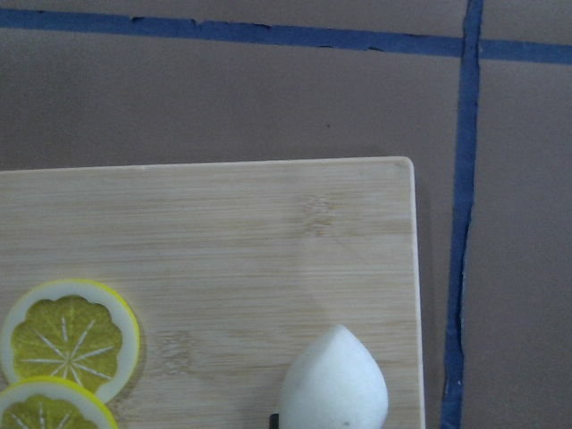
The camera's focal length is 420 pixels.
The surface at (x=107, y=75) sits 20.1 centimeters from the camera.
The estimated depth of the surface at (x=197, y=322) from the camera is 17.7 centimeters.
The distance between the lens and the surface at (x=391, y=29) is 20.1 centimeters.
The surface at (x=464, y=99) appears at a camera distance of 19.9 centimeters.
The distance between the lens and the surface at (x=157, y=372) is 17.6 centimeters.
From the surface at (x=107, y=75) to the surface at (x=263, y=69) it is 7.5 centimeters.
Looking through the camera, the surface at (x=190, y=399) is about 17.5 centimeters away.
The distance between the camera and the surface at (x=263, y=69) comes out to 20.0 centimeters.
